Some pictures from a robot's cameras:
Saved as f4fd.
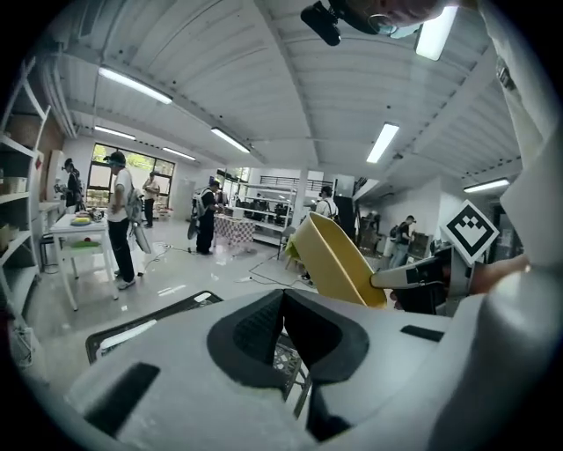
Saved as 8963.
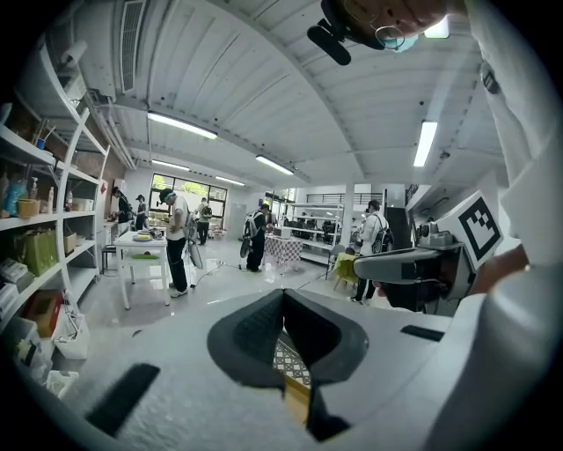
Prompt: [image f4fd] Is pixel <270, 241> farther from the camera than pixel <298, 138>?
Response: Yes

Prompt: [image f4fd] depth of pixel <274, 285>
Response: It's 1.92m away.

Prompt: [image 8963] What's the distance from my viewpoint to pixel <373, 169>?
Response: Around 3.11m.

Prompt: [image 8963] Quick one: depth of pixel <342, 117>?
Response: Roughly 1.65m from the viewpoint.

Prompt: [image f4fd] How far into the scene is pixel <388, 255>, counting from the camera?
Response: The camera is 3.70m from pixel <388, 255>.

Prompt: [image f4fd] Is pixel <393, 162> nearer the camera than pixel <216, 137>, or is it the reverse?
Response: The nearer one is pixel <393, 162>.

